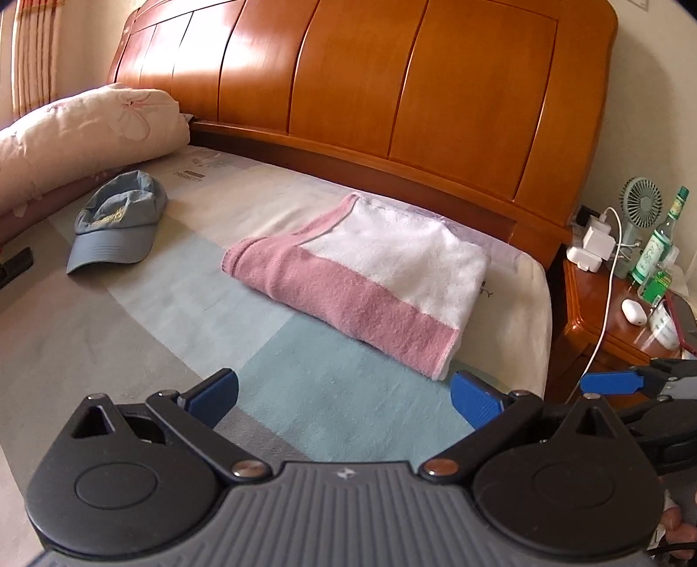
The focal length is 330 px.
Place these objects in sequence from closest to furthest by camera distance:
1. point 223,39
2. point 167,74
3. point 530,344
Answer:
point 530,344
point 223,39
point 167,74

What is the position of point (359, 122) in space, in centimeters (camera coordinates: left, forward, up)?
(-2.3, 60.4, 32.5)

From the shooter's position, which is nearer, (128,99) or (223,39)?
(128,99)

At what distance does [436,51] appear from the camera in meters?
0.476

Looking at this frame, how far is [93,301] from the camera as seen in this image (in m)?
0.328

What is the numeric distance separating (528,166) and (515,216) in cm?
9.4

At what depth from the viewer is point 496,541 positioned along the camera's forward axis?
37 millimetres

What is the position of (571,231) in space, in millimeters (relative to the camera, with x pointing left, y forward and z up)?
(-398, 480, 96)

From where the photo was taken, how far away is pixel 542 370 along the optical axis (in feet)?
1.101

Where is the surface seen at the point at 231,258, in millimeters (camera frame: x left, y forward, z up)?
(138, 370, 30)

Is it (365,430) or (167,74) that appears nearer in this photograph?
(365,430)

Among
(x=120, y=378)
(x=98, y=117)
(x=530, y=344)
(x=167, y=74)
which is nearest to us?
(x=120, y=378)

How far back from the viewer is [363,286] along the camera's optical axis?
32.7 centimetres

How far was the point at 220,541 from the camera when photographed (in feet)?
0.122

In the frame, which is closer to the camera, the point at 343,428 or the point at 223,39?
the point at 343,428

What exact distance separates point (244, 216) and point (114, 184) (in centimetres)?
26.7

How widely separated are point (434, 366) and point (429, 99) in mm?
481

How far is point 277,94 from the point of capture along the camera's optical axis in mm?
660

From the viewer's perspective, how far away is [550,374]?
0.457 metres

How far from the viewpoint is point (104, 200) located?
17.55 inches

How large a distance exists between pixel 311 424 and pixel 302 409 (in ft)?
0.056

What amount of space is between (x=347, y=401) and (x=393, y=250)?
0.192m

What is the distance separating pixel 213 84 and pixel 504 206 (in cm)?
80.2
